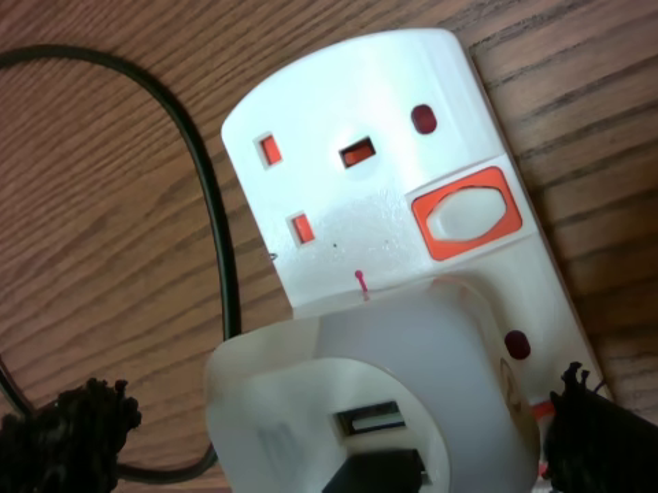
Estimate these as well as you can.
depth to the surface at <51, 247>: 20.6 centimeters
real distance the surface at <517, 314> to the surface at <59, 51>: 19.3 centimeters
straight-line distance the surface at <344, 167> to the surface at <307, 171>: 1.1 centimeters
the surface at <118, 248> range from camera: 18.7 centimeters
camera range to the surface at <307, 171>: 11.4 centimeters
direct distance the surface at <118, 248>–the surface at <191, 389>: 6.6 centimeters
